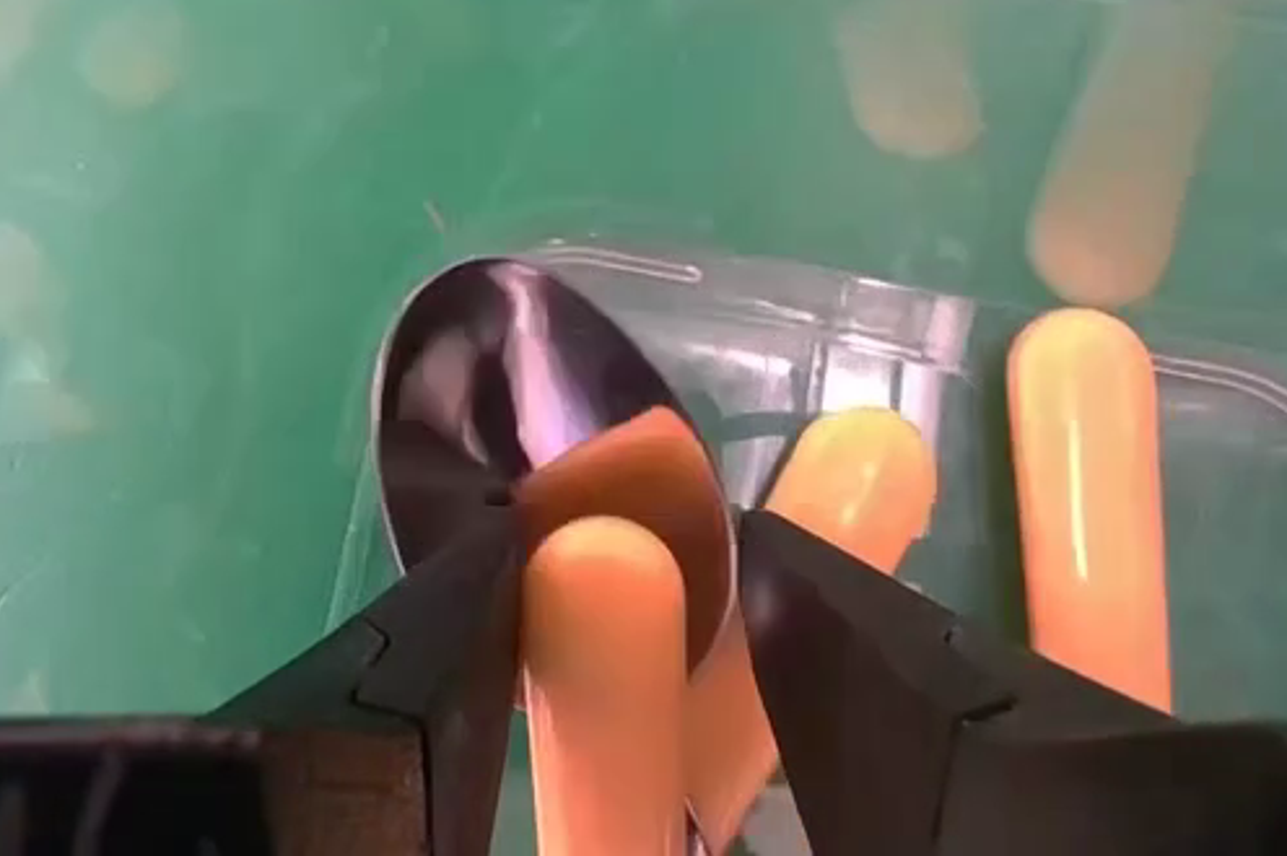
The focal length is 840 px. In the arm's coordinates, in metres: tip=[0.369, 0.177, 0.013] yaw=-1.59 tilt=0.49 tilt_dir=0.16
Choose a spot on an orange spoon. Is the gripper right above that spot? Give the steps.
Orange spoon: pixel (1080, 364)
Spot straight below the gripper: (632, 543)
Error right in the picture ≈ 0.059 m
Error up in the picture ≈ 0.022 m
Picture right, in the arm's axes = (cos(yaw), sin(yaw)) = (cos(-1.59), sin(-1.59)) = (-0.019, -1.000)
Picture up, in the arm's axes = (-sin(yaw), cos(yaw)) = (1.000, -0.019)
Move = error right · picture right + error up · picture up = 0.059 · (-0.019, -1.000) + 0.022 · (1.000, -0.019) = (0.021, -0.059) m
Goal = tip + move = (0.369, 0.177) + (0.021, -0.059) = (0.390, 0.118) m
Length of the move = √(0.021² + (-0.059)²) = 0.063 m
Lined up (within 0.02 m)? 0.063 ≥ 0.02, so no
